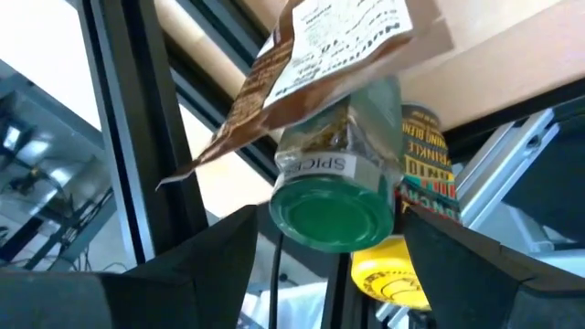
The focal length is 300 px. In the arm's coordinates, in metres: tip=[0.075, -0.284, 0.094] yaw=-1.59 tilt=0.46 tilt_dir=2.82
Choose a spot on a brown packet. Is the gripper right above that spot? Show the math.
Brown packet: pixel (291, 87)
Going straight down, the gripper lands at: (322, 219)
Offset right in the image ≈ -0.012 m
Offset up in the image ≈ 0.050 m
Image right, in the arm's axes = (cos(yaw), sin(yaw)) = (cos(-1.59), sin(-1.59)) = (-0.019, -1.000)
Image up, in the arm's axes = (-sin(yaw), cos(yaw)) = (1.000, -0.019)
Move = offset right × image right + offset up × image up = -0.012 × (-0.019, -1.000) + 0.050 × (1.000, -0.019) = (0.050, 0.011) m
Target = tip + move = (0.075, -0.284) + (0.050, 0.011) = (0.125, -0.273) m
Length of the move = √(0.050² + 0.011²) = 0.051 m
Lined up (within 0.02 m)? 0.051 ≥ 0.02, so no
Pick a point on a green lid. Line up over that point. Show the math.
Green lid: pixel (330, 213)
Going straight down, the gripper lands at: (322, 219)
Offset right in the image ≈ 0.003 m
Offset up in the image ≈ 0.006 m
Image right, in the arm's axes = (cos(yaw), sin(yaw)) = (cos(-1.59), sin(-1.59)) = (-0.019, -1.000)
Image up, in the arm's axes = (-sin(yaw), cos(yaw)) = (1.000, -0.019)
Move = offset right × image right + offset up × image up = 0.003 × (-0.019, -1.000) + 0.006 × (1.000, -0.019) = (0.006, -0.003) m
Target = tip + move = (0.075, -0.284) + (0.006, -0.003) = (0.081, -0.287) m
Length of the move = √(0.006² + (-0.003)²) = 0.007 m
Lined up before moving (within 0.02 m)? 0.007 < 0.02, so yes
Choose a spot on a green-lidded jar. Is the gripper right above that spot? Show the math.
Green-lidded jar: pixel (340, 149)
Going straight down, the gripper lands at: (322, 219)
Offset right in the image ≈ 0.004 m
Offset up in the image ≈ 0.024 m
Image right, in the arm's axes = (cos(yaw), sin(yaw)) = (cos(-1.59), sin(-1.59)) = (-0.019, -1.000)
Image up, in the arm's axes = (-sin(yaw), cos(yaw)) = (1.000, -0.019)
Move = offset right × image right + offset up × image up = 0.004 × (-0.019, -1.000) + 0.024 × (1.000, -0.019) = (0.024, -0.004) m
Target = tip + move = (0.075, -0.284) + (0.024, -0.004) = (0.099, -0.288) m
Length of the move = √(0.024² + (-0.004)²) = 0.024 m
Lined up (within 0.02 m)? 0.024 ≥ 0.02, so no
